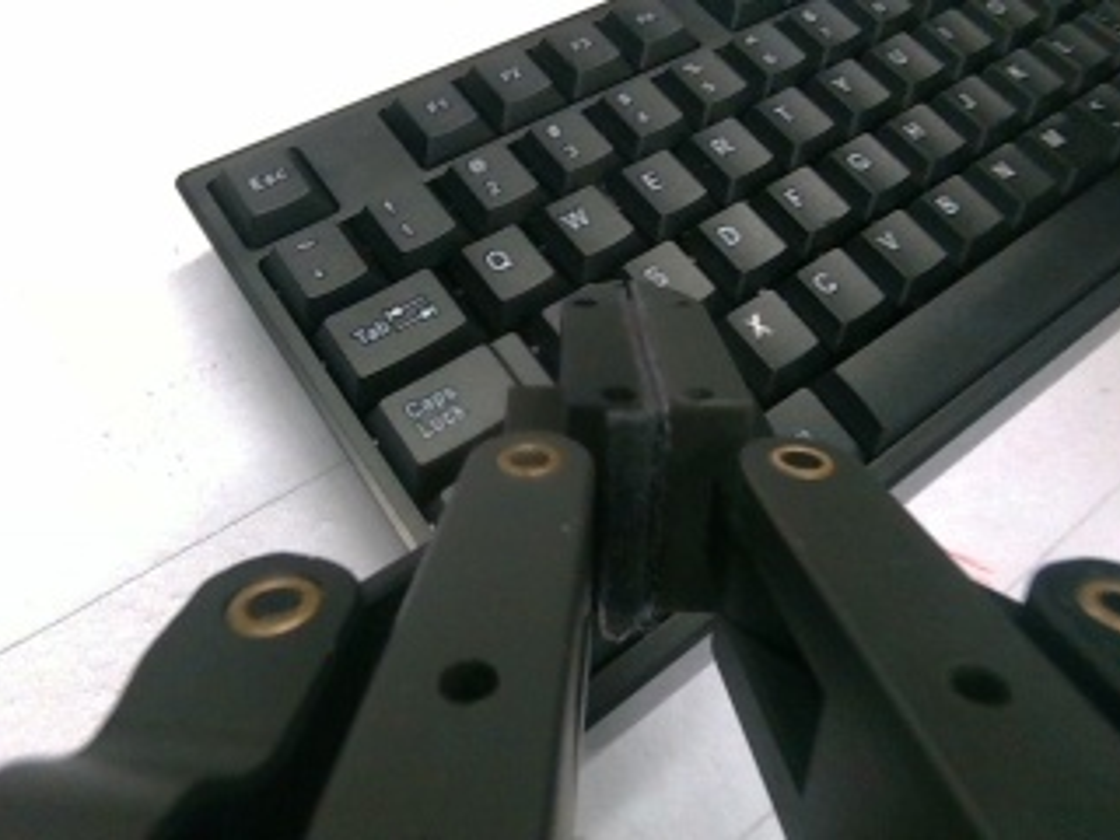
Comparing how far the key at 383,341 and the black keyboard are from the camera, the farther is the black keyboard.
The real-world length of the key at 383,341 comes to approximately 0.02 metres.
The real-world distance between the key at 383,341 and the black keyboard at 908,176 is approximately 0.11 metres.
